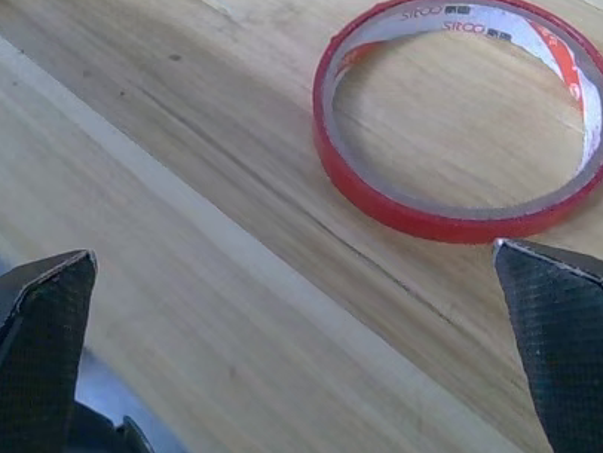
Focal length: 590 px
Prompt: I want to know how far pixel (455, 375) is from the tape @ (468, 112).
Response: Between pixel (455, 375) and the tape @ (468, 112), the distance is 82 millimetres.

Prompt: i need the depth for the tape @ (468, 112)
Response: The camera is separated from the tape @ (468, 112) by 187 millimetres.

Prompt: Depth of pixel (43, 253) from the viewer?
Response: The range from the camera to pixel (43, 253) is 169 millimetres.

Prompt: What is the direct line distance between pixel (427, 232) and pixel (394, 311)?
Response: Pixel (427, 232) and pixel (394, 311) sit about 26 millimetres from each other.

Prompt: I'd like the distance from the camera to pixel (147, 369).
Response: The z-distance from the camera to pixel (147, 369) is 155 millimetres.

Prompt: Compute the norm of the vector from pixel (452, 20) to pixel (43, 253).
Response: Going straight from pixel (452, 20) to pixel (43, 253) covers 154 millimetres.

